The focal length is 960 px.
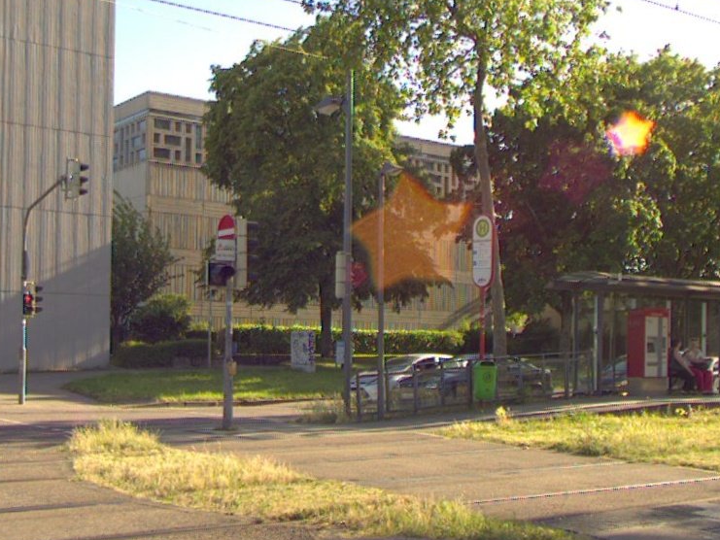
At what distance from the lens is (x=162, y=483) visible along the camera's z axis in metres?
8.61

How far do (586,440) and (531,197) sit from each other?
33.5 m

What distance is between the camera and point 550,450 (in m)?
12.1

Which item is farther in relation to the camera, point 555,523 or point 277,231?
point 277,231

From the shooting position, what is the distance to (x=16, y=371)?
29752 millimetres

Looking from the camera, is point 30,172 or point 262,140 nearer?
point 30,172

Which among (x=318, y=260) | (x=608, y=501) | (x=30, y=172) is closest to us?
(x=608, y=501)

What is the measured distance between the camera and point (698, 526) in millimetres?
7637

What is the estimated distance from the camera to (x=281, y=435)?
42.9 ft

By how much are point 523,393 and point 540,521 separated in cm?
1343

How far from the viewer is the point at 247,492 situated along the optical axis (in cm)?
798

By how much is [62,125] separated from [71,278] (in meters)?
5.63

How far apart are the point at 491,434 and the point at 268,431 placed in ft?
10.2

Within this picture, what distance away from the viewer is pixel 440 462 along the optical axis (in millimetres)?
10725

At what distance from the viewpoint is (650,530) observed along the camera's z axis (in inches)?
293

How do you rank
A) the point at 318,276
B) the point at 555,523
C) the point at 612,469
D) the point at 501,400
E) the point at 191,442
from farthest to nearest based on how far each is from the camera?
1. the point at 318,276
2. the point at 501,400
3. the point at 191,442
4. the point at 612,469
5. the point at 555,523

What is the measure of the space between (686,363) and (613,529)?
693 inches

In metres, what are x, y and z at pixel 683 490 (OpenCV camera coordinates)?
(2.91, 1.95, 9.18)

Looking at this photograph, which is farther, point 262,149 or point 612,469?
point 262,149

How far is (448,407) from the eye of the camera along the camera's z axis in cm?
1773

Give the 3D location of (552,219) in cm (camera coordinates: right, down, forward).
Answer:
(829, -209, 4422)

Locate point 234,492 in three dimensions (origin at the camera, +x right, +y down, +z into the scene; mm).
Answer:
(-1073, 1827, 8031)

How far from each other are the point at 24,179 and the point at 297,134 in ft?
49.4
